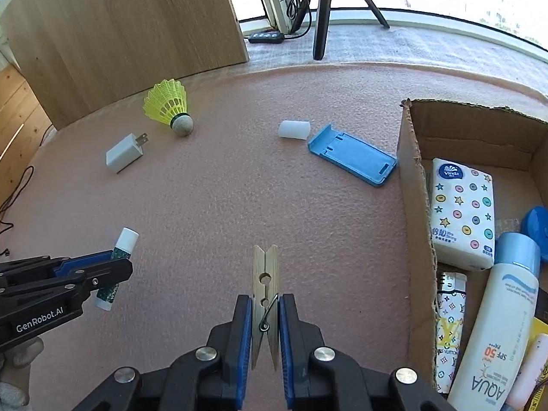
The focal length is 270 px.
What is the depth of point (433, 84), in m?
0.243
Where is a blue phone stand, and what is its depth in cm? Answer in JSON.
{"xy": [351, 155], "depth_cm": 22.0}
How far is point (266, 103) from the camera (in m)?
0.289
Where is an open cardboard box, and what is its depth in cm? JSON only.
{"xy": [413, 193], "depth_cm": 14.9}
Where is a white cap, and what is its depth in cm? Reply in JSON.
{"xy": [295, 129], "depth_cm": 24.3}
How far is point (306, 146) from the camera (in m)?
0.243
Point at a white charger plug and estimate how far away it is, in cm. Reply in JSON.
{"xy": [124, 153], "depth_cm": 29.4}
